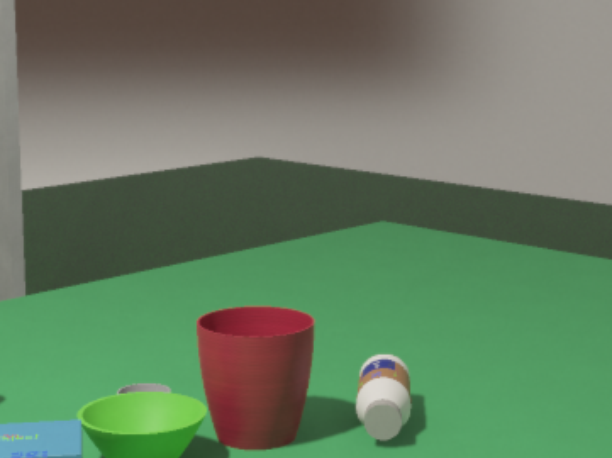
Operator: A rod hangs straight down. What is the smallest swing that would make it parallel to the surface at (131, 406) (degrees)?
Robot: 28
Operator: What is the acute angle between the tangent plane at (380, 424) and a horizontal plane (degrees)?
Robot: 90
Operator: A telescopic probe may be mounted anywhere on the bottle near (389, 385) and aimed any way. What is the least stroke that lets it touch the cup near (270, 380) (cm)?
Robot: 4.3
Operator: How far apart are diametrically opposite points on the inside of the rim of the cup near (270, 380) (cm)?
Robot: 9.2
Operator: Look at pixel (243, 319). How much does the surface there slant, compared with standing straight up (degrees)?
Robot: 2
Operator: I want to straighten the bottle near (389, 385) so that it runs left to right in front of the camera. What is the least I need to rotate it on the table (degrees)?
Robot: 86
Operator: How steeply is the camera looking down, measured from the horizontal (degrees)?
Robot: 11
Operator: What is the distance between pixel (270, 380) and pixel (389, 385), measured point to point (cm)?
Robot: 10.8
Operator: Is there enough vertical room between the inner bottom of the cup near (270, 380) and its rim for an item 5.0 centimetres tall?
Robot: Yes
